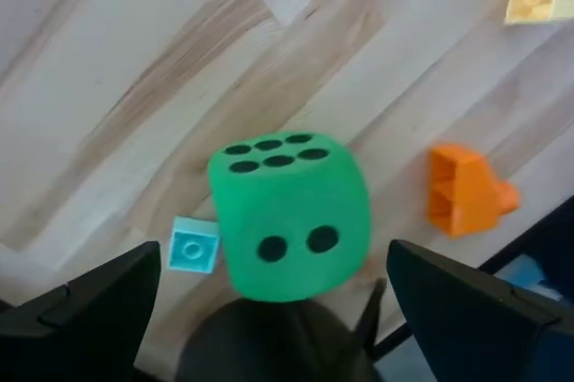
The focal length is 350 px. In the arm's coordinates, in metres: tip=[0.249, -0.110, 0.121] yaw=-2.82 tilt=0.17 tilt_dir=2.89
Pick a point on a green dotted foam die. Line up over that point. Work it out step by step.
Green dotted foam die: pixel (286, 176)
Going straight down, the gripper lands at: (253, 192)
Offset right in the picture ~ 0.015 m
Offset up in the picture ~ 0.006 m
Picture right, in the arm's axes = (cos(yaw), sin(yaw)) = (cos(-2.82), sin(-2.82)) = (-0.949, -0.316)
Picture up, in the arm's axes = (-sin(yaw), cos(yaw)) = (0.316, -0.949)
Move = offset right * picture right + offset up * picture up = 0.015 * (-0.949, -0.316) + 0.006 * (0.316, -0.949) = (-0.012, -0.010) m
New position = tip + move = (0.249, -0.110) + (-0.012, -0.010) = (0.237, -0.120) m
Length of the move = sqrt((-0.012)**2 + (-0.010)**2) = 0.016 m
Already lined up (within 0.02 m)? 0.016 < 0.02, so yes
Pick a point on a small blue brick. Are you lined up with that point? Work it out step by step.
Small blue brick: pixel (193, 248)
Going straight down, the gripper lands at: (253, 192)
Offset right in the picture ~ -0.030 m
Offset up in the picture ~ -0.072 m
Picture right, in the arm's axes = (cos(yaw), sin(yaw)) = (cos(-2.82), sin(-2.82)) = (-0.949, -0.316)
Picture up, in the arm's axes = (-sin(yaw), cos(yaw)) = (0.316, -0.949)
Move = offset right * picture right + offset up * picture up = -0.030 * (-0.949, -0.316) + (-0.072) * (0.316, -0.949) = (0.006, 0.078) m
New position = tip + move = (0.249, -0.110) + (0.006, 0.078) = (0.255, -0.032) m
Length of the move = sqrt(0.006**2 + 0.078**2) = 0.078 m
Lined up (within 0.02 m)? 0.078 >= 0.02, so no
